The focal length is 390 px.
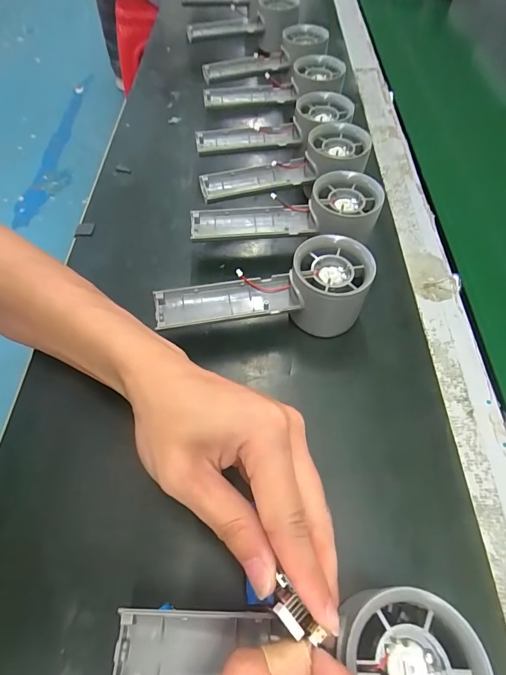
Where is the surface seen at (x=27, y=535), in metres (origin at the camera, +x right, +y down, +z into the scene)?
(-0.168, 0.148, 0.287)

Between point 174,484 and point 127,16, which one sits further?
point 127,16

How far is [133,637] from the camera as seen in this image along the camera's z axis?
7.26 inches

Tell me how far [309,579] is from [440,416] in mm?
164

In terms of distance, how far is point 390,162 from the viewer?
42.2 centimetres

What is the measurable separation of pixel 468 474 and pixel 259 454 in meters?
0.17

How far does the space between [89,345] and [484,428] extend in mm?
266

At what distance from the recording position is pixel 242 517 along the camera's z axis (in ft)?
0.56

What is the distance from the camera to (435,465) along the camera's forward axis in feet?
0.83

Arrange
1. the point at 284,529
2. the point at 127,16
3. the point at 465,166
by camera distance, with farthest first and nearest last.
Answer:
1. the point at 465,166
2. the point at 127,16
3. the point at 284,529

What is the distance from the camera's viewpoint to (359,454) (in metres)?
0.26

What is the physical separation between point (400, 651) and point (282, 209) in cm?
30.3

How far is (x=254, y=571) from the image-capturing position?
0.537ft

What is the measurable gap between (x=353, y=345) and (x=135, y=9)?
130.5cm

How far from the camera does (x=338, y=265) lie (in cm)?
28.4

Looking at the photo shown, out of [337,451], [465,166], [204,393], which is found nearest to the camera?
[204,393]

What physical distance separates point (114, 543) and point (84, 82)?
208.9 cm

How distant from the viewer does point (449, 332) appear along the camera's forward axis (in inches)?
12.15

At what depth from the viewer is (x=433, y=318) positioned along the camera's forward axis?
1.029ft

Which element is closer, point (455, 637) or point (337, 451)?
point (455, 637)

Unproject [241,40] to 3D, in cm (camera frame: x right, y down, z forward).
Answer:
(-1.6, -41.5, 53.8)

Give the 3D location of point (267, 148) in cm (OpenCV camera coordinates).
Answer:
(1.4, -18.9, 38.5)

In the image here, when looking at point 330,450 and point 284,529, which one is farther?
point 330,450
